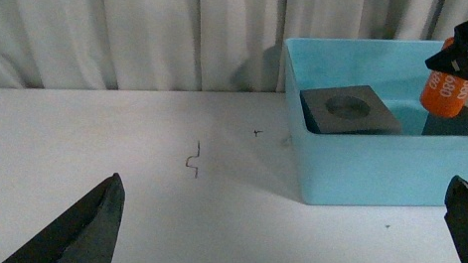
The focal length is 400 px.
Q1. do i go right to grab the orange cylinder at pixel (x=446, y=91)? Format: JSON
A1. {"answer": true}

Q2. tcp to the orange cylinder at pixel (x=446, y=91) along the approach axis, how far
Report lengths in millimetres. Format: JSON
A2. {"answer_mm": 294}

